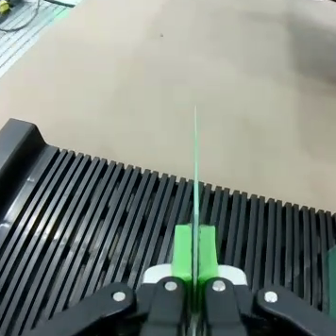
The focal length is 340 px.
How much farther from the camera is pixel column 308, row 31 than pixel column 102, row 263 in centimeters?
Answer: 35 cm
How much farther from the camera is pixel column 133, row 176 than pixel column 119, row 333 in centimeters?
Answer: 19 cm
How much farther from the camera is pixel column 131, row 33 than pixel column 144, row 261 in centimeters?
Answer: 26 cm
